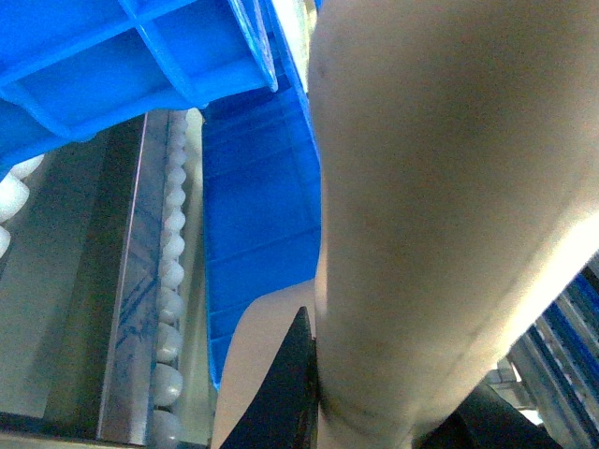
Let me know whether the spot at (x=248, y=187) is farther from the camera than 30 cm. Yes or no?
Yes.

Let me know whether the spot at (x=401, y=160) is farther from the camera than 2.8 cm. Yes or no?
Yes.

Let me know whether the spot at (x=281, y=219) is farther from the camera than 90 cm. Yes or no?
No.

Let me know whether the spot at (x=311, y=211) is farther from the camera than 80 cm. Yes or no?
No.

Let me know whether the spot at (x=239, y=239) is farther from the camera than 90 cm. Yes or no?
No.

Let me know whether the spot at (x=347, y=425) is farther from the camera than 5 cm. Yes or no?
Yes.

